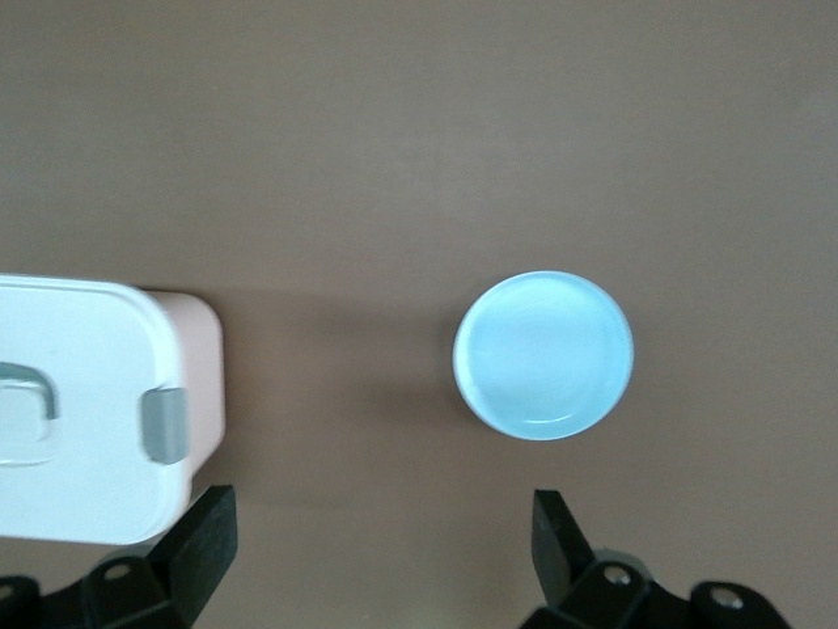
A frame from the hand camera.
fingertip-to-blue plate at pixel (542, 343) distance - 413 mm
